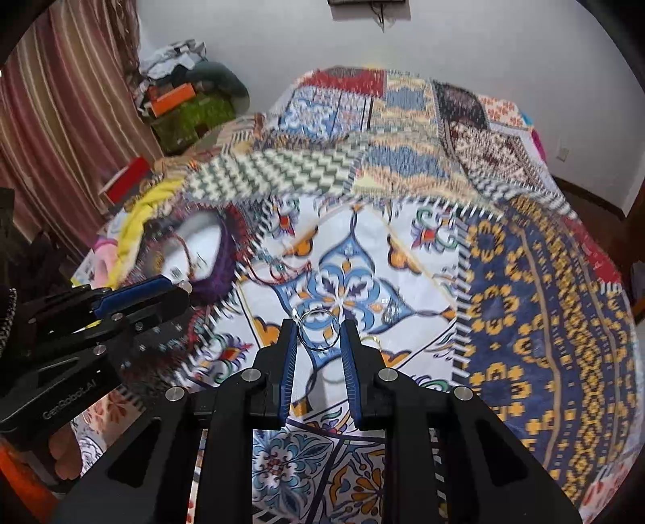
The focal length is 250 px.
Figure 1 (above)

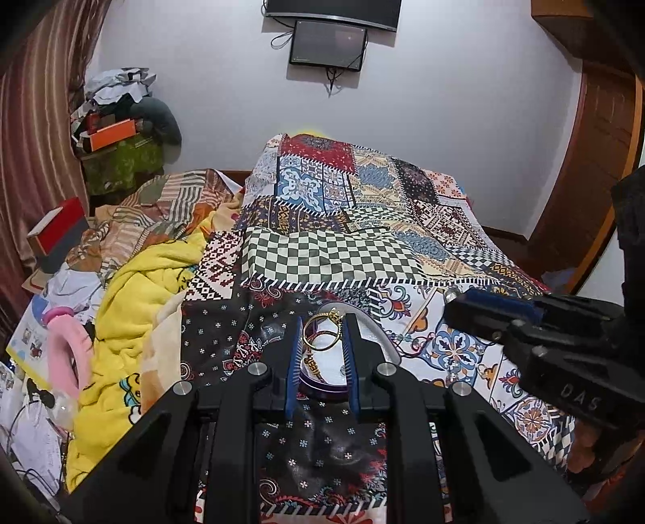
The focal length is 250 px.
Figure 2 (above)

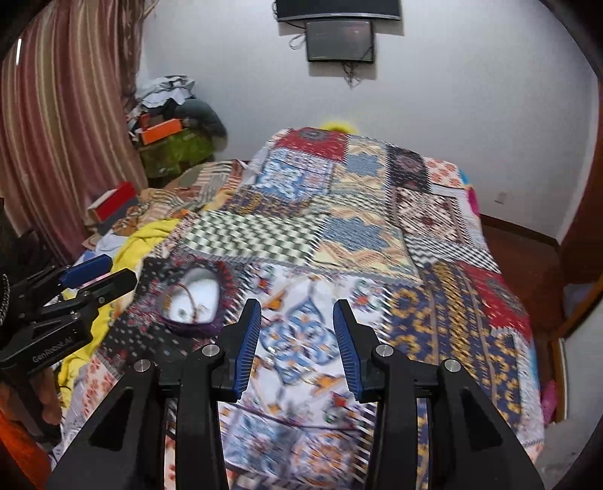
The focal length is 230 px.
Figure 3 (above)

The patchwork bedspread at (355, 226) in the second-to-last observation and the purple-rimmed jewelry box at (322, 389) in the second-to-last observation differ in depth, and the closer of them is the purple-rimmed jewelry box.
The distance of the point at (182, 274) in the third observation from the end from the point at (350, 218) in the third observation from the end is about 16.7 centimeters.
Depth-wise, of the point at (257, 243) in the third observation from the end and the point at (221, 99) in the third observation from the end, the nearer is the point at (257, 243) in the third observation from the end.
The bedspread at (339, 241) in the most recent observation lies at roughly 38.4 centimeters from the camera.
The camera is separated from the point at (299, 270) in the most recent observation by 32.7 centimeters.
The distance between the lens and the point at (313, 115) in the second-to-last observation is 130.1 centimeters.
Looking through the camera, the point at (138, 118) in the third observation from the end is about 118.5 centimeters away.
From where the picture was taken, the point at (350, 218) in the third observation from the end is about 22.1 centimeters away.
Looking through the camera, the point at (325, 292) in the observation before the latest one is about 30.9 centimeters away.
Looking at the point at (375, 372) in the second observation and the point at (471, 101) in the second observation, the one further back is the point at (471, 101) in the second observation.
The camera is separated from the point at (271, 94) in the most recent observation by 131.8 centimeters.
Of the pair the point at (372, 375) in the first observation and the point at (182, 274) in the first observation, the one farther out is the point at (182, 274) in the first observation.
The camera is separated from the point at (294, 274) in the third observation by 32.2 centimeters.
